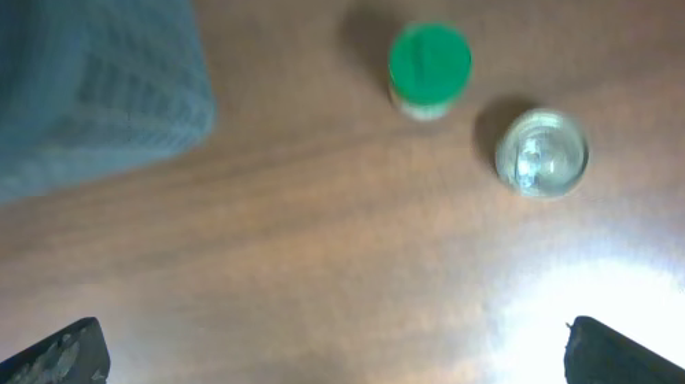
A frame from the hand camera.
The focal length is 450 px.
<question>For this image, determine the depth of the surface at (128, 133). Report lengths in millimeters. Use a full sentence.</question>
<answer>The surface at (128, 133) appears at a camera distance of 302 millimeters.</answer>
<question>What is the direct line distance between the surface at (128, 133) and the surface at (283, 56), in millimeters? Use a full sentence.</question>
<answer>Taking depth into account, the surface at (128, 133) and the surface at (283, 56) are 202 millimeters apart.</answer>
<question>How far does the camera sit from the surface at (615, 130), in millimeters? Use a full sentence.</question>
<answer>From where the picture was taken, the surface at (615, 130) is about 421 millimeters away.</answer>
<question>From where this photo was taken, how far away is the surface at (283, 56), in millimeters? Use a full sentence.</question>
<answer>The surface at (283, 56) lies at roughly 455 millimeters from the camera.</answer>
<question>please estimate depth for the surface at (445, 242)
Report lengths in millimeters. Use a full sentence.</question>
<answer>From the lens, the surface at (445, 242) is about 440 millimeters away.</answer>
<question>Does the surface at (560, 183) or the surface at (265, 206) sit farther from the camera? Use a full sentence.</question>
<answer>Checking the surface at (560, 183) against the surface at (265, 206), the farther from the camera turns out to be the surface at (265, 206).</answer>
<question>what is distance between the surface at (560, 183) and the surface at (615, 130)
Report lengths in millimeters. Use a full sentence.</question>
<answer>The surface at (615, 130) lies at a distance from the surface at (560, 183) of about 86 millimeters.</answer>
